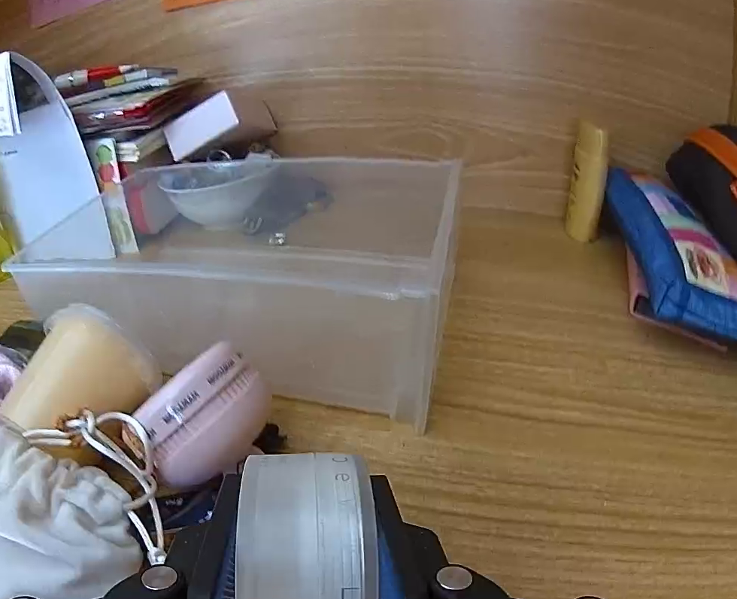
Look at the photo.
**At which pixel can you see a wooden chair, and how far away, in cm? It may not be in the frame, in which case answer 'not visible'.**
not visible

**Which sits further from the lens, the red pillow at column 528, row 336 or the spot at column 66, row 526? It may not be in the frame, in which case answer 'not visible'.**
not visible

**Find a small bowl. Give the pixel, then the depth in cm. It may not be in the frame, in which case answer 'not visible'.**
column 219, row 193, 35.1 cm

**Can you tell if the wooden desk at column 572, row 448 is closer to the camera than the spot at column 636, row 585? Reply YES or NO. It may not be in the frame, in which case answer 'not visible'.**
NO

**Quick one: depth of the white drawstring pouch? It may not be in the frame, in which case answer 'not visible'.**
The white drawstring pouch sits about 10.7 cm away.

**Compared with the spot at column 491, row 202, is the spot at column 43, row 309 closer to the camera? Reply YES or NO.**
YES

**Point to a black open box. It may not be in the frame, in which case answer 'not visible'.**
not visible

